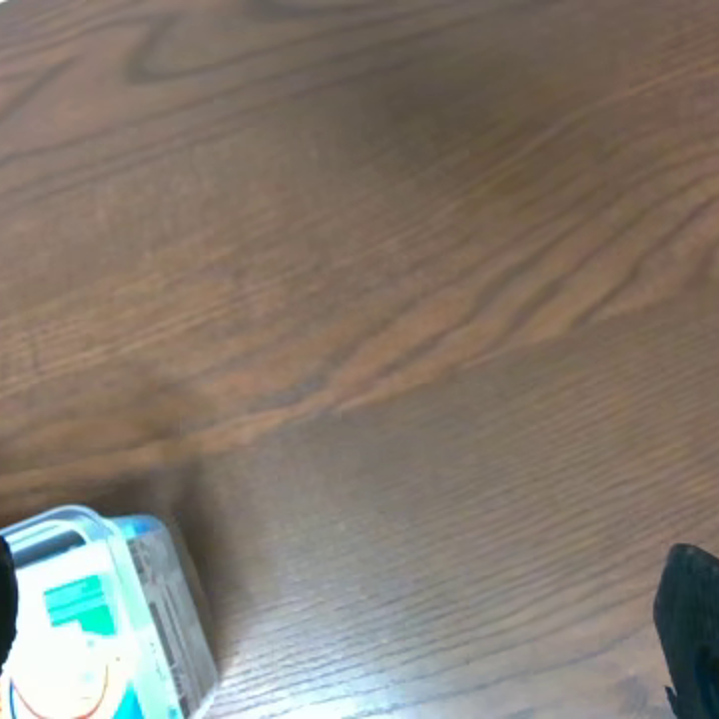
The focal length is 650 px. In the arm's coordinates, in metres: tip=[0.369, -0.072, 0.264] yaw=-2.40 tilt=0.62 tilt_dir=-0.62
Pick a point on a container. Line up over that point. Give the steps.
Container: at (108, 656)
Going straight down, the gripper lands at: (410, 506)
Gap right in the image ≈ -0.152 m
Gap up in the image ≈ -0.075 m
Image right, in the arm's axes = (cos(yaw), sin(yaw)) = (cos(-2.40), sin(-2.40)) = (-0.737, -0.675)
Image up, in the arm's axes = (-sin(yaw), cos(yaw)) = (0.675, -0.737)
Move = gap right × image right + gap up × image up = -0.152 × (-0.737, -0.675) + (-0.075) × (0.675, -0.737) = (0.061, 0.158) m
New position = tip + move = (0.369, -0.072) + (0.061, 0.158) = (0.430, 0.086) m
Distance to move = √(0.061² + 0.158²) = 0.169 m
Lined up already (within 0.02 m)? 0.169 ≥ 0.02, so no
